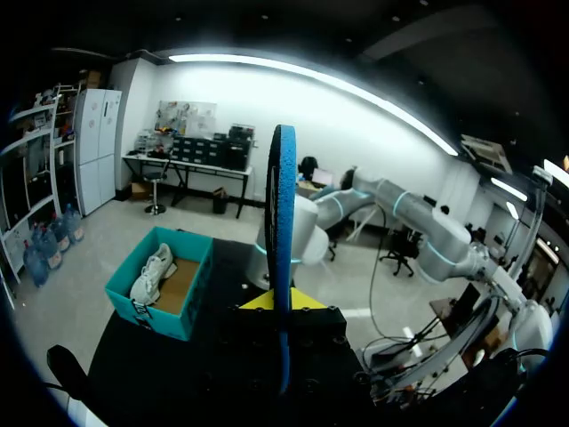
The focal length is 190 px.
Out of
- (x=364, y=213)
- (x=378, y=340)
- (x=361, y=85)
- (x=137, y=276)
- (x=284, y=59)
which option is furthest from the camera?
(x=364, y=213)

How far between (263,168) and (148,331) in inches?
113.61

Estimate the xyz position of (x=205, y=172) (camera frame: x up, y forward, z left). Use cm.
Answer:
(81.0, 302.0, 139.0)

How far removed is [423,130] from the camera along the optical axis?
2522 mm

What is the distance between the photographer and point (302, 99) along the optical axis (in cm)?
259.7

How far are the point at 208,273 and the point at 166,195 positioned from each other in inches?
117.71

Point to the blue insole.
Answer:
[282,222]

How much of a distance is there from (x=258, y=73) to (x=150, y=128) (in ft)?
7.094

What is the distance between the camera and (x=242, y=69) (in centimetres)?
231.6

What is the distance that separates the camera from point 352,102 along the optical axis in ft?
8.648

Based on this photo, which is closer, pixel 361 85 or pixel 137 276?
pixel 137 276

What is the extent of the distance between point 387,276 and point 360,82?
300.2 cm

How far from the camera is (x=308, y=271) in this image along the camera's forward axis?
2134 mm

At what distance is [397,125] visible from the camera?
2.801 metres

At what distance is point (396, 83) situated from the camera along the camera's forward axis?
84.57 inches

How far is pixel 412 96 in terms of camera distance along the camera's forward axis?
87.92 inches

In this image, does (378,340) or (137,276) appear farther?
(378,340)

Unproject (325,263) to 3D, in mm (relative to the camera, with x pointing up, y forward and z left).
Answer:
(-593, 2366, -533)
